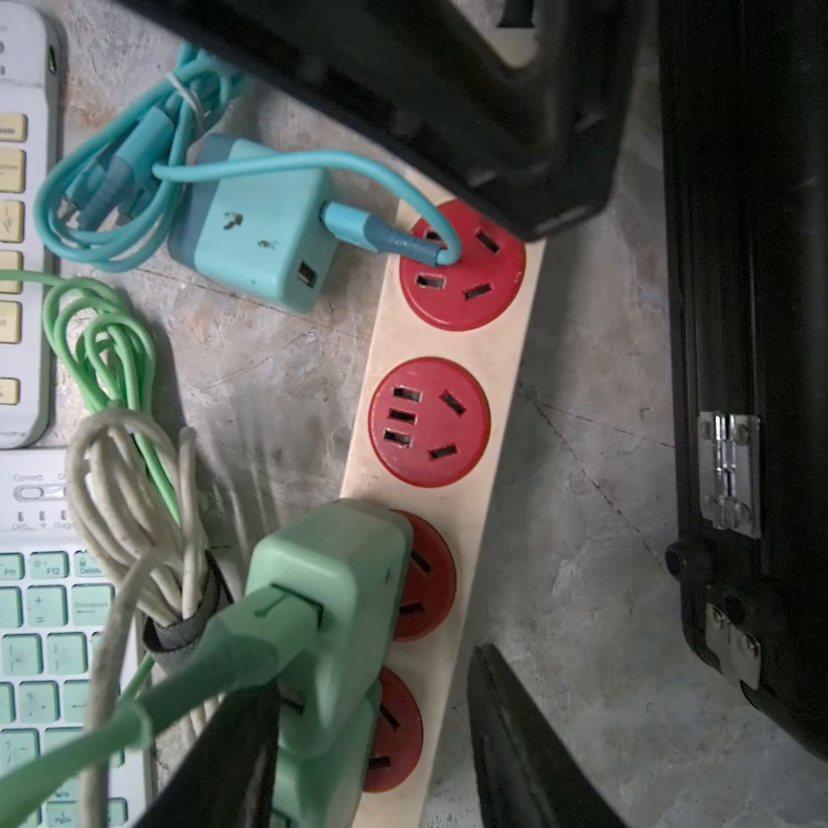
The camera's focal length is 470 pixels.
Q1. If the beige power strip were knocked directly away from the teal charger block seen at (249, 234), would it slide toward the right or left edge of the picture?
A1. right

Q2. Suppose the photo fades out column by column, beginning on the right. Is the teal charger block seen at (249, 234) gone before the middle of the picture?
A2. no

